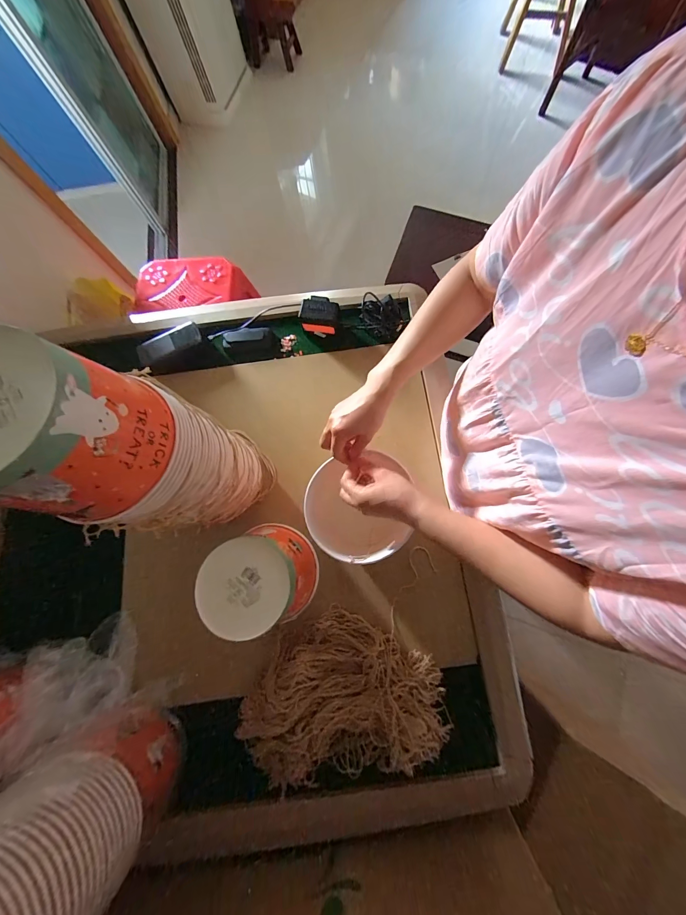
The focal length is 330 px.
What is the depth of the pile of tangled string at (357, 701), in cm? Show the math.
Edges: (237, 727), (452, 727)
True size ≈ 32.7 cm
Size in pixels = 452 - 237 = 215 px
Depth = focal length · true size / size in pixels = 330 · 32.7 / 215 = 50.2 cm
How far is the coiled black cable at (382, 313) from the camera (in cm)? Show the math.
Edges: (389, 294), (389, 341)
True size ≈ 9.5 cm
Size in pixels = 341 - 294 = 47 px
Depth = focal length · true size / size in pixels = 330 · 9.5 / 47 = 66.7 cm
